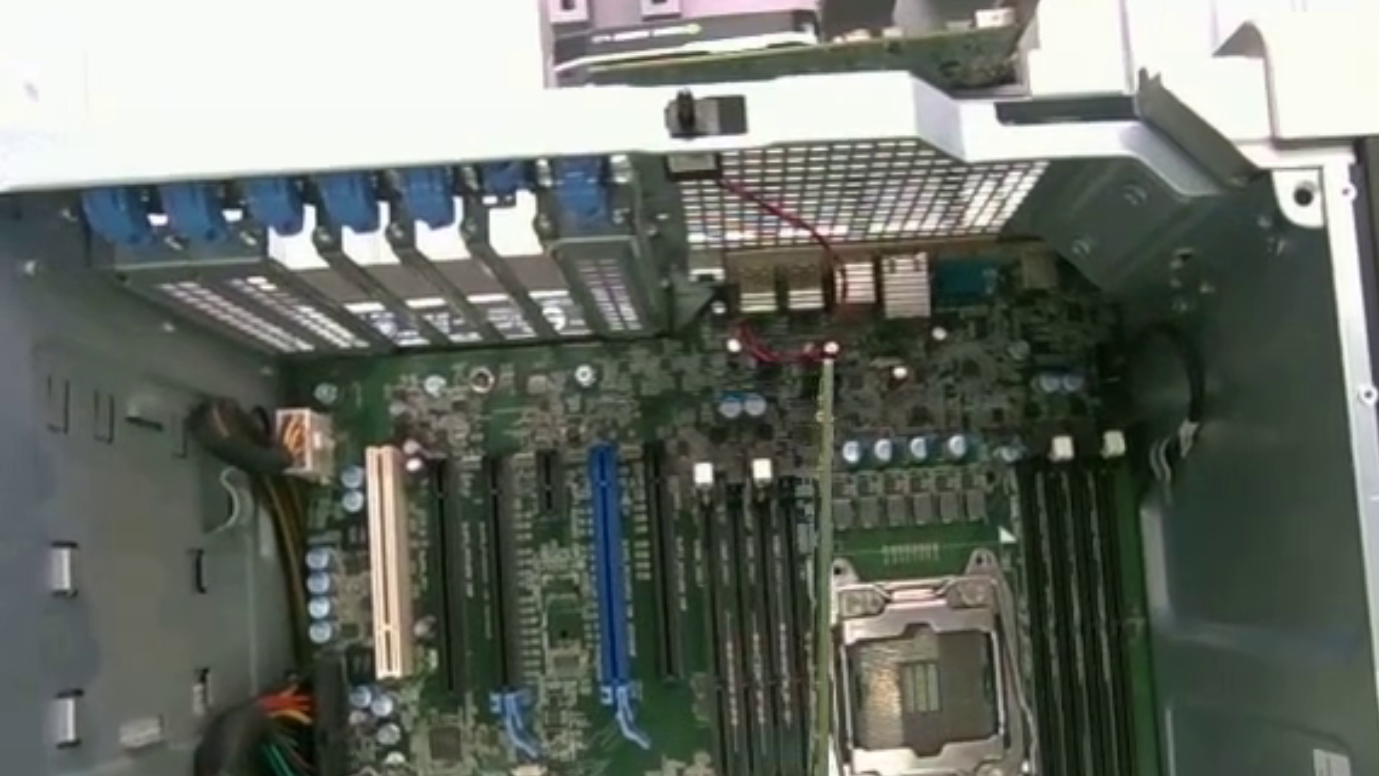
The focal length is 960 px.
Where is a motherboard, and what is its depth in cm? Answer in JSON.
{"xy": [563, 534], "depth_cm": 36.6}
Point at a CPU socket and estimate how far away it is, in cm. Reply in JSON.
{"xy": [929, 685], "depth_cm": 36.5}
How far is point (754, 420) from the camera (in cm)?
37.1
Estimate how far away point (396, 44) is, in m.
0.393
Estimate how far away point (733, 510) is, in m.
0.366
